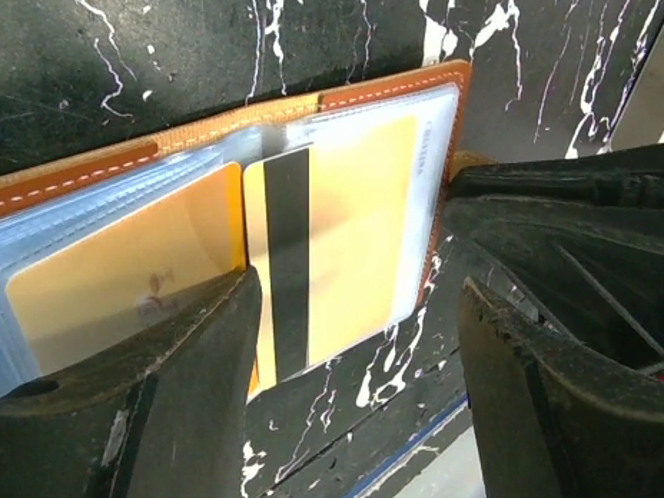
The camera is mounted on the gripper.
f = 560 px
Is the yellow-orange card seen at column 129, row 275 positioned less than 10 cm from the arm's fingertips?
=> yep
